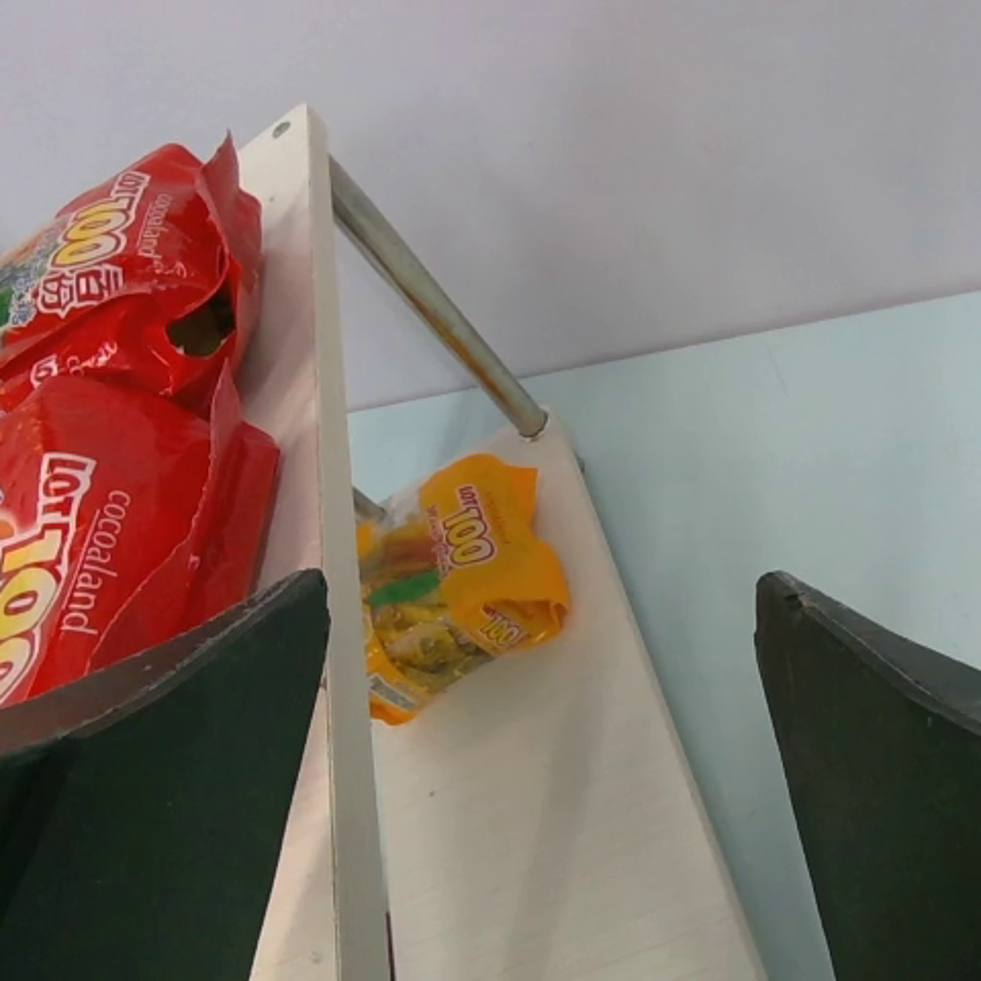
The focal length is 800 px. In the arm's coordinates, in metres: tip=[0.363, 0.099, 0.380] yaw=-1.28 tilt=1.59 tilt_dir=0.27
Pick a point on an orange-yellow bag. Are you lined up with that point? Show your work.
Orange-yellow bag: at (464, 587)
Where the gripper would land, going straight down: (912, 947)
Gap right in the picture ≈ -0.182 m
Gap up in the picture ≈ 0.192 m
Picture right, in the arm's axes = (cos(yaw), sin(yaw)) = (cos(-1.28), sin(-1.28)) = (0.287, -0.958)
Picture up, in the arm's axes = (-sin(yaw), cos(yaw)) = (0.958, 0.287)
Move = gap right * picture right + gap up * picture up = -0.182 * (0.287, -0.958) + 0.192 * (0.958, 0.287) = (0.132, 0.229) m
New position = tip + move = (0.363, 0.099) + (0.132, 0.229) = (0.495, 0.328) m
Length of the move = sqrt(0.132^2 + 0.229^2) = 0.264 m
Lined up (within 0.02 m)? 0.264 >= 0.02, so no
